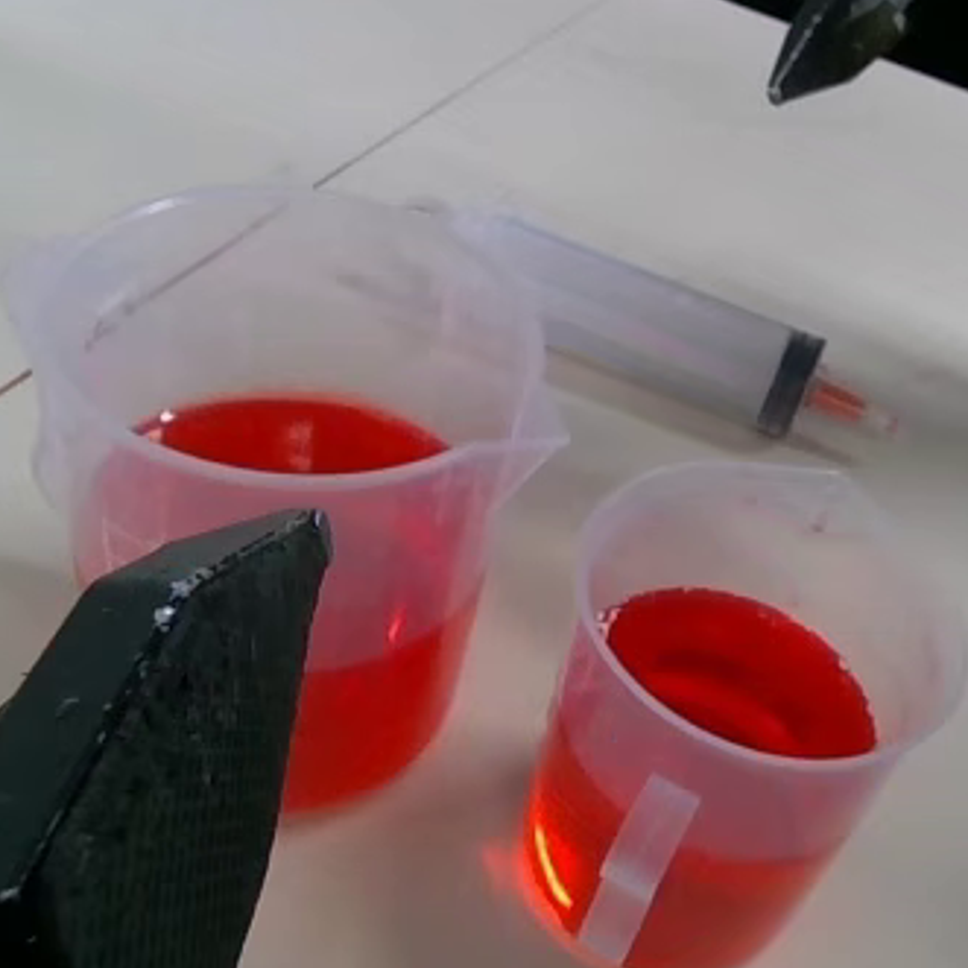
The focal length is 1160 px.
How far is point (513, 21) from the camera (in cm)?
60.3
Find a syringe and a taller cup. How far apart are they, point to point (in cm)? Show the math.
Syringe: pixel (621, 317), depth ≈ 41.0 cm
Taller cup: pixel (329, 314), depth ≈ 26.8 cm
Gap across the image ≈ 7.1 cm
Depth gap = 41.0 - 26.8 = 14.2 cm
Straight-line distance = sqrt(gap across the image^2 + depth gap^2) = sqrt(7.1^2 + 14.2^2) = 15.9 cm
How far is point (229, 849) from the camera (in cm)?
7.8
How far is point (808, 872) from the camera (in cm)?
23.1
